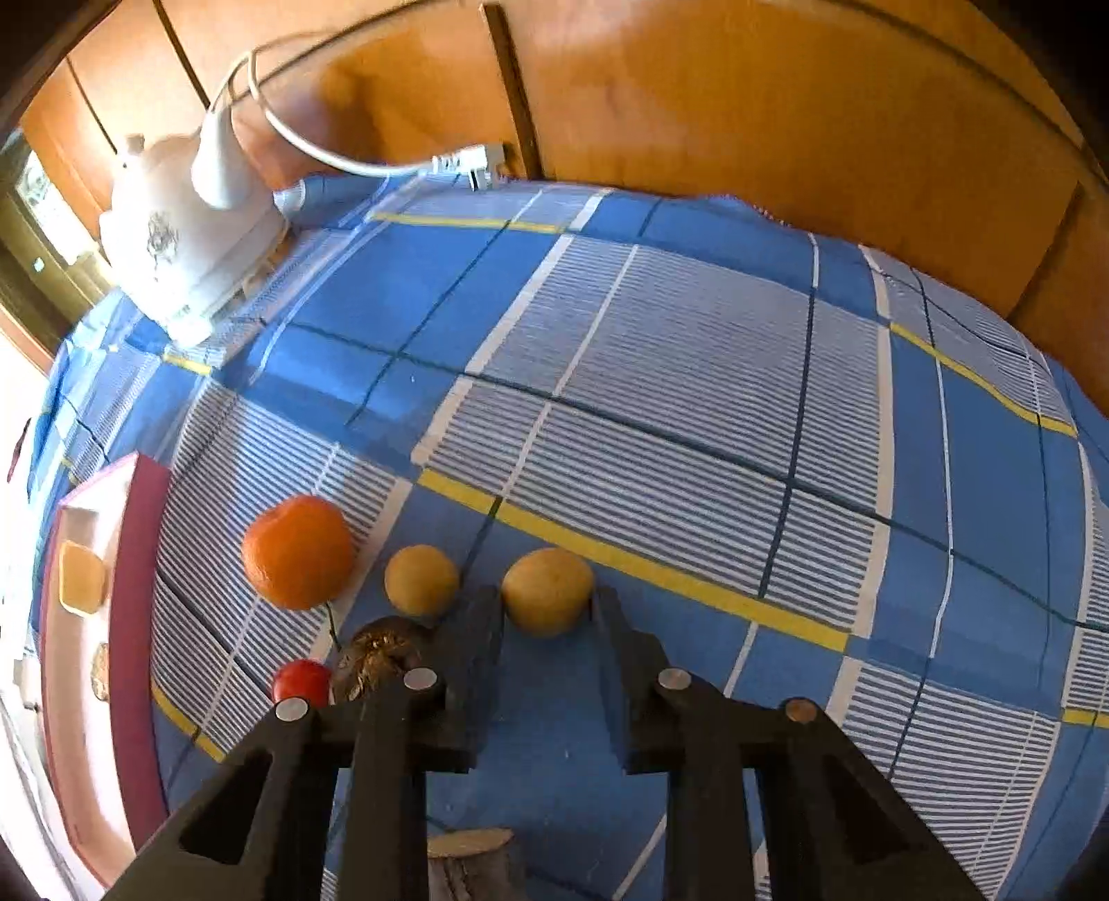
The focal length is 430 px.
Prompt: To put the orange @ 298,549 dead centre, is aiming the camera a bit more to the left the correct fix?
Response: Yes.

Prompt: Numbering the items starting from the image's right edge, which gets number 1, the orange @ 298,549 or the small round tan fruit @ 548,586?
Response: The small round tan fruit.

